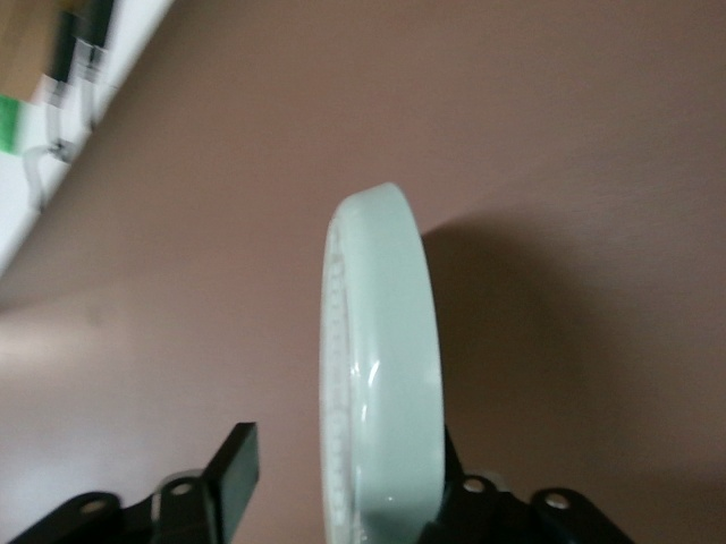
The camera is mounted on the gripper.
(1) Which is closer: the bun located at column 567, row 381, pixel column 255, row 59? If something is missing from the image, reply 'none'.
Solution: none
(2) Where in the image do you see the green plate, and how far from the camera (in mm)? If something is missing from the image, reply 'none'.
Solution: column 379, row 374, 118 mm
